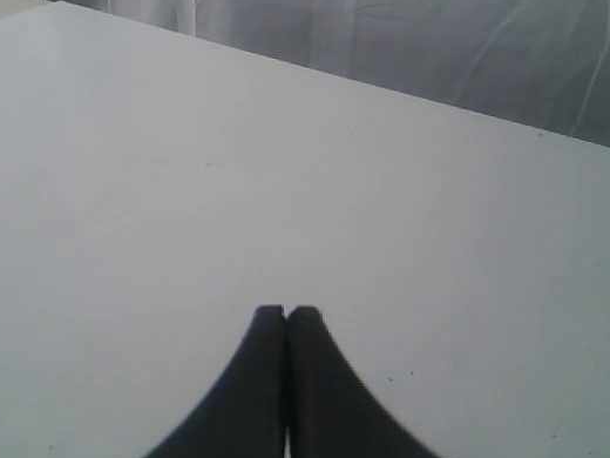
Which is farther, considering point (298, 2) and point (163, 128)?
point (298, 2)

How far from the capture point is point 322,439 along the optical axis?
0.240 ft

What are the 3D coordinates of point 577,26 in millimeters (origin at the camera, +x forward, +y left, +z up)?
(703, -328, 244)

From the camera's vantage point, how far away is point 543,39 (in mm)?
723

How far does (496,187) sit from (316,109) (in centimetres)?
20.3

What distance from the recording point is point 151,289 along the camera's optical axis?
0.369 meters

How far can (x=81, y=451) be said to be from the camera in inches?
11.00

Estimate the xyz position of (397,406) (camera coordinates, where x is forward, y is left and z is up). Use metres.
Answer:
(0.326, -0.050, -0.097)

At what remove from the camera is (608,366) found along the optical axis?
378 mm

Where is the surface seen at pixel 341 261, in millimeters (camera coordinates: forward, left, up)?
(418, -26, -23)

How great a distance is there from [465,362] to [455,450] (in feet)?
0.207

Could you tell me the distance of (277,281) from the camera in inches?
15.39

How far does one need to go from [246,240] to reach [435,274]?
139mm

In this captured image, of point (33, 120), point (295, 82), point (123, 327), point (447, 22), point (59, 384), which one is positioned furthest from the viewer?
point (447, 22)

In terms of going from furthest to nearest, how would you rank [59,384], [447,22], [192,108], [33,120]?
1. [447,22]
2. [192,108]
3. [33,120]
4. [59,384]

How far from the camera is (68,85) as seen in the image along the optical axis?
1.932 ft

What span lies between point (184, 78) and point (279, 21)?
248 millimetres

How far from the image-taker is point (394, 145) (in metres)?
0.581

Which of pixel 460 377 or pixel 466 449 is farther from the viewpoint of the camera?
pixel 460 377

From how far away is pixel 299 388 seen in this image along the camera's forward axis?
0.289 ft

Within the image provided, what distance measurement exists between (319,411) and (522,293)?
37.5cm

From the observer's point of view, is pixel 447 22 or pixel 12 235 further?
pixel 447 22

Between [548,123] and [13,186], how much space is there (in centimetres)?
64.8
